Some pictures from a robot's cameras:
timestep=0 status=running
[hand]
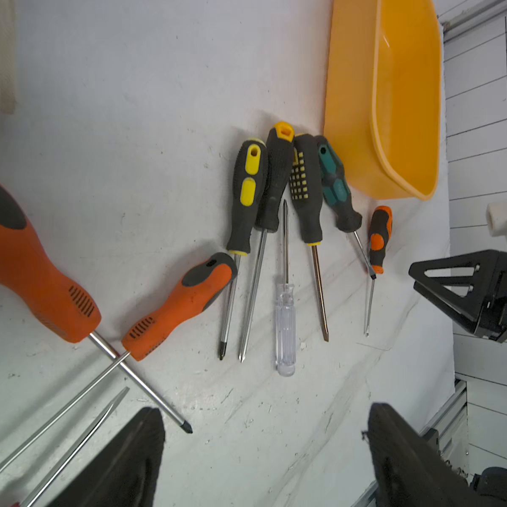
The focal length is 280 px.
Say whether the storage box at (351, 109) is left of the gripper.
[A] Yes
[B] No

[B]

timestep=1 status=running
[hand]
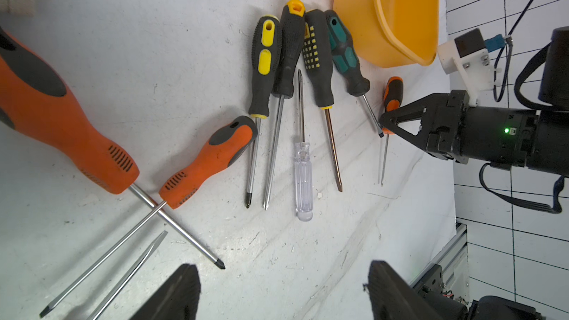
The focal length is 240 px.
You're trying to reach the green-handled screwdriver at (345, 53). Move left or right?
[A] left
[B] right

[B]

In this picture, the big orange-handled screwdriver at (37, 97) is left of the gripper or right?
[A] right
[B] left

[B]

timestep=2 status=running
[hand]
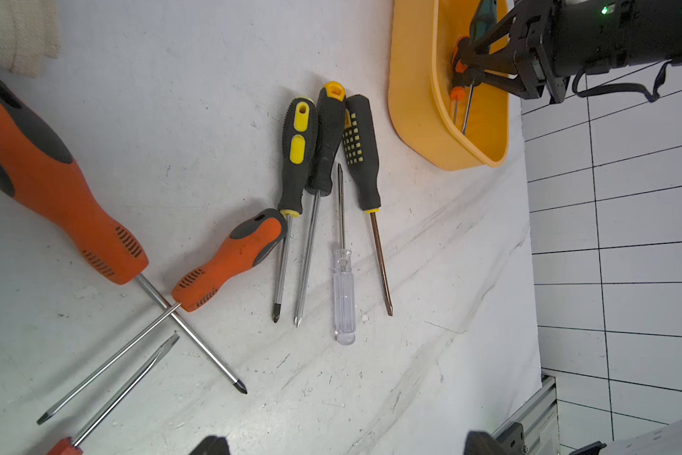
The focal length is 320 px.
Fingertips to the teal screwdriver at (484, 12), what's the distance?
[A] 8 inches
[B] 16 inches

[B]

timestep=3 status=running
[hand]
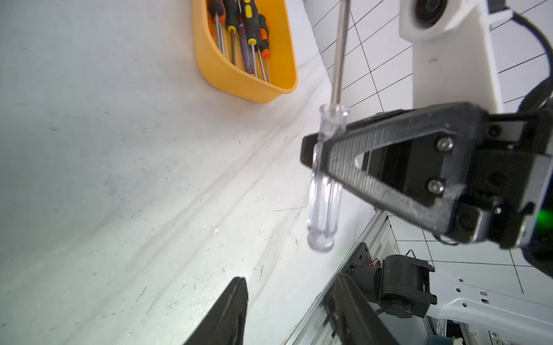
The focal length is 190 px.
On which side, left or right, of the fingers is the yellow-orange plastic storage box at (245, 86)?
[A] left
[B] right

[A]

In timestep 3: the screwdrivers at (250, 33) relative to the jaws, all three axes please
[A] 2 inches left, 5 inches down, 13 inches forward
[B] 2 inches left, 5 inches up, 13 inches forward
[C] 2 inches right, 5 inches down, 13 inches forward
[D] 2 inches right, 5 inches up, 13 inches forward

[B]

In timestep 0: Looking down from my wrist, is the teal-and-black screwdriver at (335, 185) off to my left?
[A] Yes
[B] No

[B]

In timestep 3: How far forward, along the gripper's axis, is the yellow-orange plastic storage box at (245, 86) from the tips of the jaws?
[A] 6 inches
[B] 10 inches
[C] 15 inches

[B]

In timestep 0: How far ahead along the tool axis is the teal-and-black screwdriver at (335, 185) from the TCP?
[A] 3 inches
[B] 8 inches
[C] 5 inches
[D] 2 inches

[B]

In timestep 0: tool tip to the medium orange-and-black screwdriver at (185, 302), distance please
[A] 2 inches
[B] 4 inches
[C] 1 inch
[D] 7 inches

[B]

